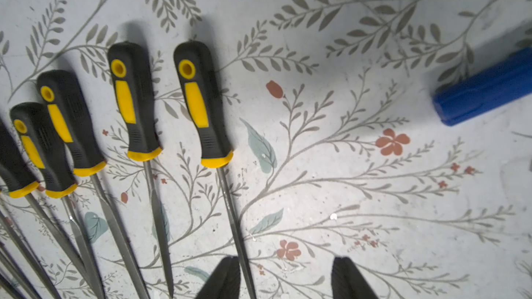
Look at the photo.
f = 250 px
remaining stroke from the fingertips to the blade seen at (x=109, y=209) - 0.068 meters
L/R of the blade seen at (x=109, y=209) w.r.t. gripper - left
